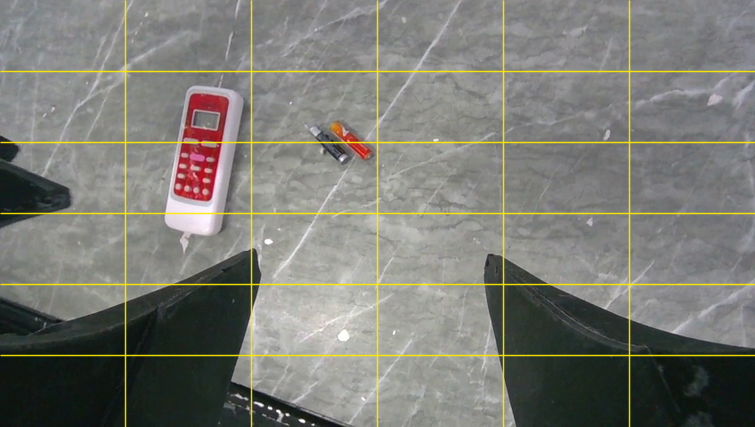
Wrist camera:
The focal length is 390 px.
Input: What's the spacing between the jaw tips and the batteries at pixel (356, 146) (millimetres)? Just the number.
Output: 189
